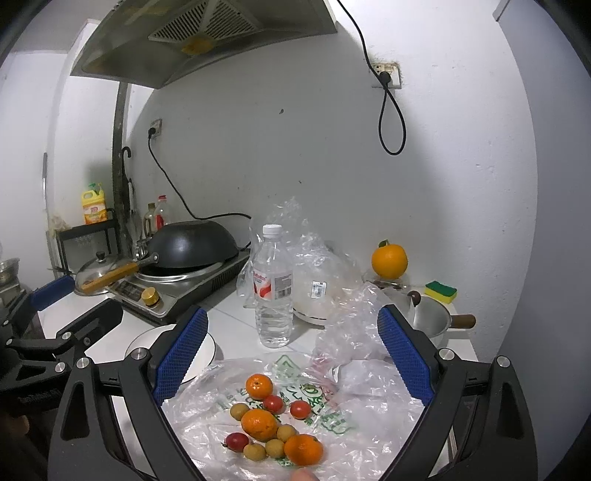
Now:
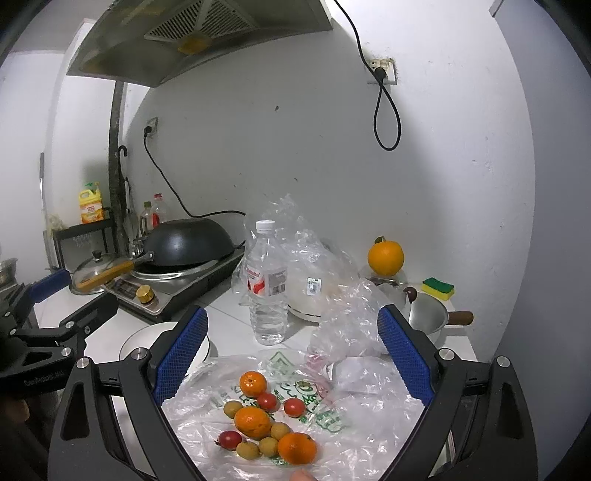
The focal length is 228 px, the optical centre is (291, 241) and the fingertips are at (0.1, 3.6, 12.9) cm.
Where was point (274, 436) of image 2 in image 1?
[281, 438]
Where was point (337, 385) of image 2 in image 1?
[343, 387]
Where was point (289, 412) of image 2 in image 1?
[295, 414]
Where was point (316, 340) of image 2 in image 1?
[322, 344]
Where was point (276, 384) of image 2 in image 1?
[282, 386]
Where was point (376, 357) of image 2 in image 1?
[381, 360]
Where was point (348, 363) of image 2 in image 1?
[354, 366]
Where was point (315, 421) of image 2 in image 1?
[321, 423]
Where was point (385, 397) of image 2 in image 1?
[390, 399]
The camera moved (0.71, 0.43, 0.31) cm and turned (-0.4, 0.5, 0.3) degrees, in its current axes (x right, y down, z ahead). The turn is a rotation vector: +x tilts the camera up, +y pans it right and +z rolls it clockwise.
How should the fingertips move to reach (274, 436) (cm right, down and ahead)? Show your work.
Match in image 1: (281, 438)
Lens distortion: too large to triangulate
Estimated depth ≈ 19.5 cm
Right of the camera ≈ -2.0 cm
Down from the camera ≈ 22.9 cm
From the fingertips = (right, down, depth) - fingertips = (-2.0, 22.9, 19.5) - (0.1, 3.6, 12.9) = (-2.1, 19.3, 6.6) cm
Between the fingers? no
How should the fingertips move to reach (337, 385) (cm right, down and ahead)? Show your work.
Match in image 1: (343, 387)
Lens distortion: too large to triangulate
Estimated depth ≈ 25.2 cm
Right of the camera ≈ 6.0 cm
Down from the camera ≈ 18.8 cm
From the fingertips = (right, down, depth) - fingertips = (6.0, 18.8, 25.2) - (0.1, 3.6, 12.9) = (5.9, 15.2, 12.3) cm
Between the fingers? no
